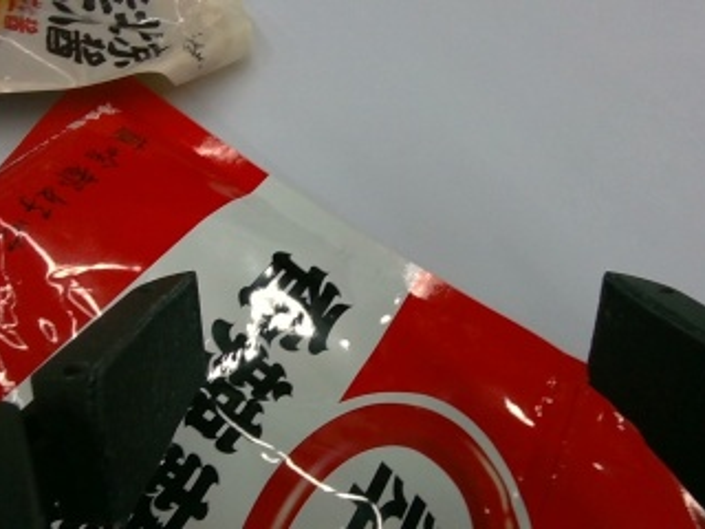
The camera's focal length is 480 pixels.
If I'm looking through this camera, how far away is the red bag at 331,331? Answer in cm. Format: JSON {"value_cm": 13.1}
Who's closer to the camera, the surface at 567,236 or the surface at 221,307? Format: JSON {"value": "surface at 221,307"}
Okay, the surface at 285,437 versus the surface at 703,115: which one's closer to the camera? Format: JSON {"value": "surface at 285,437"}
Pick the farther one: the surface at 91,111 or the surface at 25,272. Format: JSON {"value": "surface at 91,111"}
Give me the depth of the surface at 291,417. Answer in cm. Format: JSON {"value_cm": 11.7}
